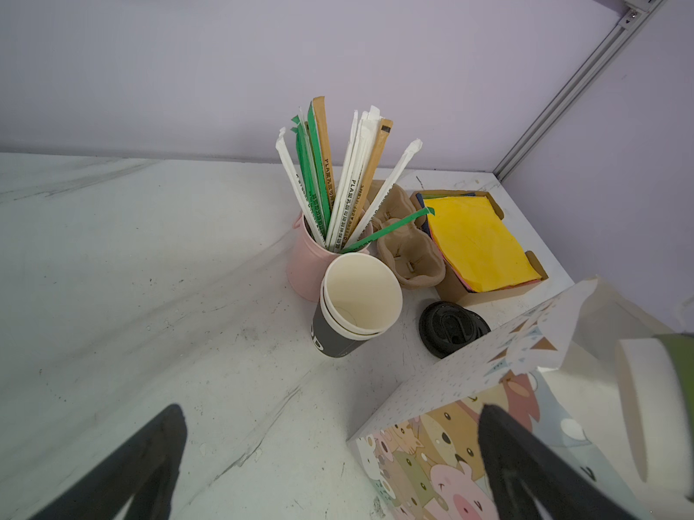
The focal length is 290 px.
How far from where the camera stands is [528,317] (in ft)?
0.722

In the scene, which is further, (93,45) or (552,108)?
(552,108)

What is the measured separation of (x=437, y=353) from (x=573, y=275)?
51.6cm

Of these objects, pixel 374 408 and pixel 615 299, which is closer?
pixel 615 299

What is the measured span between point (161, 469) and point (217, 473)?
10.53 inches

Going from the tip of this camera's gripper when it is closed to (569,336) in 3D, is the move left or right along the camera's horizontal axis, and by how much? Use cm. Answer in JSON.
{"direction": "right", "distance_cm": 12.1}

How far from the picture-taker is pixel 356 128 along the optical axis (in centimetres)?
34.2

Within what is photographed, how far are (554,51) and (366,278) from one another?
2.070 feet

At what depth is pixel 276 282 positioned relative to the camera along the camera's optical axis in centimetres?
42.3

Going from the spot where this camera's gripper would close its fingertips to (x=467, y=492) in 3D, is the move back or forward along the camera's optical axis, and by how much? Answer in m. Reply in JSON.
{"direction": "forward", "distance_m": 0.095}

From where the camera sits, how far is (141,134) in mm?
465

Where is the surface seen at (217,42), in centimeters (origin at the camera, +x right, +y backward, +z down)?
(-18.3, -40.2, -28.8)

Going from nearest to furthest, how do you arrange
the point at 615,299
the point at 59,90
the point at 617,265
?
the point at 615,299, the point at 59,90, the point at 617,265

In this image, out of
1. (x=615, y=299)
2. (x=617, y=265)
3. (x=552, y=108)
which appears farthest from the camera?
(x=552, y=108)

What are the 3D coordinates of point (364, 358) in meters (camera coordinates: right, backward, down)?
(0.024, -0.407, 0.127)

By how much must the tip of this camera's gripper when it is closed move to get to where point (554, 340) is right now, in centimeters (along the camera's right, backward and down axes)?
(11.5, -6.6, -0.9)

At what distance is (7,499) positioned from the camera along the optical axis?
0.235 m

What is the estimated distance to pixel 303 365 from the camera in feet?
1.227

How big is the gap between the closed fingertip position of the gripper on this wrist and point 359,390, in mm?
305

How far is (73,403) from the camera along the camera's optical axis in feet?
0.918

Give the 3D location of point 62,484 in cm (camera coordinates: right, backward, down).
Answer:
(-25.0, -25.0, 18.4)

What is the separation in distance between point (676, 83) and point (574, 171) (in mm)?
199

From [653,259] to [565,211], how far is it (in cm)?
18.7

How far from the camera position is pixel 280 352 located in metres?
0.373

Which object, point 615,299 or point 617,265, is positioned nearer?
point 615,299

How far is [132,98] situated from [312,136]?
31.5 cm

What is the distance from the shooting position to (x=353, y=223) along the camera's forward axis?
0.391m
